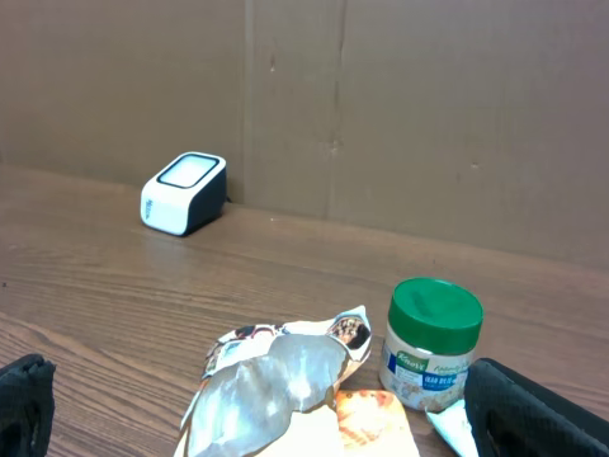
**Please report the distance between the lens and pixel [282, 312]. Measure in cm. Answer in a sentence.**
That's 42.9 cm.

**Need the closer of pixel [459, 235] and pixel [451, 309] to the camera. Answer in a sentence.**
Pixel [451, 309] is nearer the lens.

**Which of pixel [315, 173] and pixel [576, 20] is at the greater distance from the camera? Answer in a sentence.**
My answer is pixel [315, 173].

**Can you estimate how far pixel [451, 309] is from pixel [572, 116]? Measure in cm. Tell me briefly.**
34.9 cm

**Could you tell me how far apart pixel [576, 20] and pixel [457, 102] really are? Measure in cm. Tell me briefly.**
Roughly 14.0 cm.

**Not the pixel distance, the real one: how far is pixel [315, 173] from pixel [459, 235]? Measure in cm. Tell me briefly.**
approx 22.8 cm

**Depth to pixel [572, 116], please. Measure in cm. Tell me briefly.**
Maybe 51.1 cm.

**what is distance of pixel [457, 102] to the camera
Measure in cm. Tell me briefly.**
54.3 cm or so.

